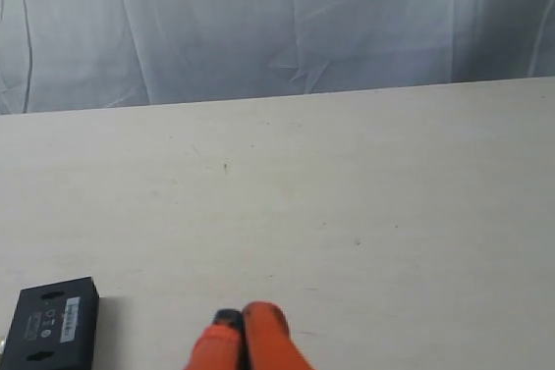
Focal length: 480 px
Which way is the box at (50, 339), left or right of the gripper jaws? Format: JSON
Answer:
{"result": "left"}
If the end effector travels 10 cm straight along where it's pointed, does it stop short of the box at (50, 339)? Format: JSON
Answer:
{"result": true}
